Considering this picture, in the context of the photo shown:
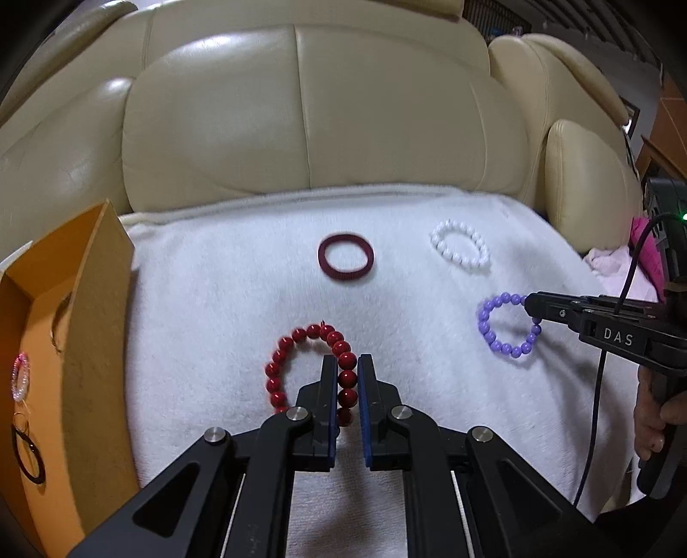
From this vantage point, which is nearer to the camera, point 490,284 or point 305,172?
point 490,284

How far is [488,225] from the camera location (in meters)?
0.282

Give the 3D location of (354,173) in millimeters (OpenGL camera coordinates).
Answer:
(12, 140, -282)

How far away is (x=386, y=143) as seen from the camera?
0.274m

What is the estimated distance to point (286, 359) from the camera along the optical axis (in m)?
0.152

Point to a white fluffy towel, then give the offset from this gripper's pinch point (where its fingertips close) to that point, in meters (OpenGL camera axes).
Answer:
(223, 301), offset (-0.086, 0.030, -0.046)

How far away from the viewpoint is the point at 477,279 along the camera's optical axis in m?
0.220

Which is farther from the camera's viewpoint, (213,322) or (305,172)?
(305,172)

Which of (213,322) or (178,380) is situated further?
(213,322)

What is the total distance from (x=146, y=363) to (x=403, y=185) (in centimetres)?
32.5

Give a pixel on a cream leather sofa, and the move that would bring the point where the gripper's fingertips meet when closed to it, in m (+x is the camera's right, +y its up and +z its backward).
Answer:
[301, 129], offset (-0.045, 0.211, -0.109)

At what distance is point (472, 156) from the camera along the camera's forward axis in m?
0.318

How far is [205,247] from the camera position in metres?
0.214

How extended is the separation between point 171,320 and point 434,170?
1.125ft

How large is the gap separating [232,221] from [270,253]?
0.229ft

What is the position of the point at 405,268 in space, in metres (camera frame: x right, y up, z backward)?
(0.052, 0.021, -0.214)

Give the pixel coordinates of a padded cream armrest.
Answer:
(588, 180)

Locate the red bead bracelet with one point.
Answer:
[301, 369]

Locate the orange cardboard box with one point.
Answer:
(86, 344)

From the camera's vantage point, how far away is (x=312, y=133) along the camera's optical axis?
24.4 cm

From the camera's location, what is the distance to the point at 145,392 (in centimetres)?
12.5

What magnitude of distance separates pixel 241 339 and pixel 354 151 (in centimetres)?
23.3
